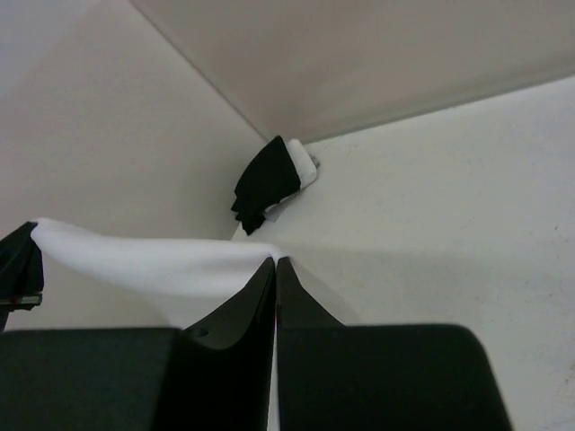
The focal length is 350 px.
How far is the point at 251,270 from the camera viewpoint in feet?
0.692

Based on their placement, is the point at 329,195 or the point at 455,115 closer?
the point at 455,115

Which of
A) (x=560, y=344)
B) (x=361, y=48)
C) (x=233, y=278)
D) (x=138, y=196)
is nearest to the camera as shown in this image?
(x=233, y=278)

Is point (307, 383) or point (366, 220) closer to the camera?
point (307, 383)

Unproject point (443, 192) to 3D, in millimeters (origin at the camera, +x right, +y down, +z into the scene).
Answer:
(241, -41, 550)

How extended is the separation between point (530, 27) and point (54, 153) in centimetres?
87.6

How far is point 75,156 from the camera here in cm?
74.2

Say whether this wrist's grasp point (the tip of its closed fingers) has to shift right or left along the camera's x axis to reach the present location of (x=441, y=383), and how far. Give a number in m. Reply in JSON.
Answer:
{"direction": "right", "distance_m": 0.018}

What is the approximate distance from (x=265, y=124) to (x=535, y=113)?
672 mm

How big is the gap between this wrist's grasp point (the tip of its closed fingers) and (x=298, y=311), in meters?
0.061

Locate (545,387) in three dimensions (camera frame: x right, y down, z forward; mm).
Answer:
(250, 165, 341)

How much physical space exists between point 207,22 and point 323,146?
0.380 metres

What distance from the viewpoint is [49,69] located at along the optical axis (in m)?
0.713

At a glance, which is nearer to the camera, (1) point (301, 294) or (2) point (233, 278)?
(1) point (301, 294)

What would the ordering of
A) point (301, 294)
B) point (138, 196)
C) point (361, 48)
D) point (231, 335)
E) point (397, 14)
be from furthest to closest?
point (138, 196) → point (361, 48) → point (397, 14) → point (301, 294) → point (231, 335)

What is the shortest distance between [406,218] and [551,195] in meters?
0.194

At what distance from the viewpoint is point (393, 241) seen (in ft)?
1.845

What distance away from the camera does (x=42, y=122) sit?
2.311 ft

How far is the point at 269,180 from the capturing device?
0.814 metres

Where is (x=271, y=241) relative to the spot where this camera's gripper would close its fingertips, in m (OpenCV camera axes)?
(-0.033, 0.030, 0.634)

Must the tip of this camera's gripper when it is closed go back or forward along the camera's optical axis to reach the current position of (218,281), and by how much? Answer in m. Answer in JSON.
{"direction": "forward", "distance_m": 0.083}

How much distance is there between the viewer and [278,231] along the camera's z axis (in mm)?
790

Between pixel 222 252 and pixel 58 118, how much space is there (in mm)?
702

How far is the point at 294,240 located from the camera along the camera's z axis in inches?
28.86

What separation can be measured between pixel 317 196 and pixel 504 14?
43.7cm

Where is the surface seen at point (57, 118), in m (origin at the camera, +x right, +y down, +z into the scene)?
(-0.479, -0.206, 0.721)

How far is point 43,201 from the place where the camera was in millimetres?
704
